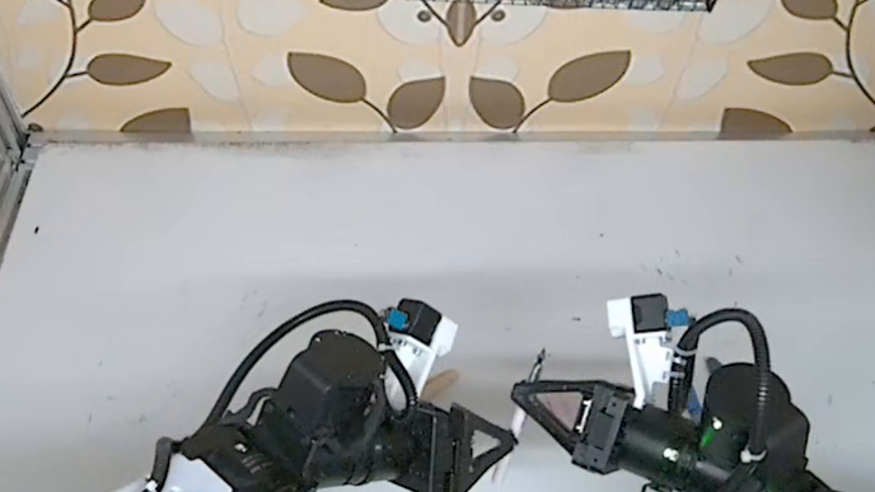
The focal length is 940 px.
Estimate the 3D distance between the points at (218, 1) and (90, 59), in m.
0.199
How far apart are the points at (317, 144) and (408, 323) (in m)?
0.528
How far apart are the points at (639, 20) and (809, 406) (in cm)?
48.3
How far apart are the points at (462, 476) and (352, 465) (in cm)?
8.9
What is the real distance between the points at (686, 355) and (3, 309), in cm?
76.1
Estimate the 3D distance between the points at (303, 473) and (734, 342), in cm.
59.1
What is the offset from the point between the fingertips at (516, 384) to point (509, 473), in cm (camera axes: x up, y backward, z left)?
-7.5, 0.4, 0.7
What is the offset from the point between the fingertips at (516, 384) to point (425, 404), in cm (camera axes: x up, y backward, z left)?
-0.7, 5.9, 8.0
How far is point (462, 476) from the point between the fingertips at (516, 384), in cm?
10.9
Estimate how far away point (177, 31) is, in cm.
113.5
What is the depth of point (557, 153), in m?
1.213
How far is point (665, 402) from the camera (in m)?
0.749
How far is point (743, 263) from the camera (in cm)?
109.4
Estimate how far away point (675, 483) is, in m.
0.712
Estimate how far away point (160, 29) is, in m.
1.131
